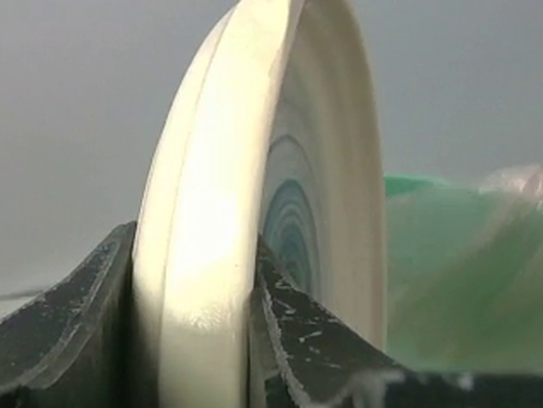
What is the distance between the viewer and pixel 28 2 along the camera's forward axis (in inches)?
14.93

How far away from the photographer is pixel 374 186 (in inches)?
10.25

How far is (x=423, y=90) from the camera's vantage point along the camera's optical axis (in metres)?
0.461

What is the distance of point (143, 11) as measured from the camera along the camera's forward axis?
391mm

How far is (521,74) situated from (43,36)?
31.2cm

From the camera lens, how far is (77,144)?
48.2cm

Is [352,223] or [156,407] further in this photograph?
[352,223]

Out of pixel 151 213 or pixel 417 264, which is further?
pixel 417 264

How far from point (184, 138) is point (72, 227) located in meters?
0.478

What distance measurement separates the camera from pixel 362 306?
26.2 cm

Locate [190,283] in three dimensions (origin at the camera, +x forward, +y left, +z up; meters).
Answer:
(0.103, 0.012, -0.012)

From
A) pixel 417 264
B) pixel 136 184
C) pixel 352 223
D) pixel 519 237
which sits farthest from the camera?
pixel 136 184

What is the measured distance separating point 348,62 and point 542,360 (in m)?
0.165

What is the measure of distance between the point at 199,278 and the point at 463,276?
22.7 centimetres

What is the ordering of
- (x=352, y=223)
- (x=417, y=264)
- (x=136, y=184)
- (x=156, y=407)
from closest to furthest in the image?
(x=156, y=407) → (x=352, y=223) → (x=417, y=264) → (x=136, y=184)

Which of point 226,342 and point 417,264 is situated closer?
point 226,342

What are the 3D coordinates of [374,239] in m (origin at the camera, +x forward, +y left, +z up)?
(0.265, -0.039, -0.013)

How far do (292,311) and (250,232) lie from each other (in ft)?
0.050

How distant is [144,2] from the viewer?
15.19 inches

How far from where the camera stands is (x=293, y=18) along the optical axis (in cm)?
13.0

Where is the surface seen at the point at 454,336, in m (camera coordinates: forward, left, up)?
(0.346, -0.091, -0.066)

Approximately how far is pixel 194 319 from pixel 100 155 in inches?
16.24

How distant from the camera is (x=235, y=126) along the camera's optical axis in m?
0.113
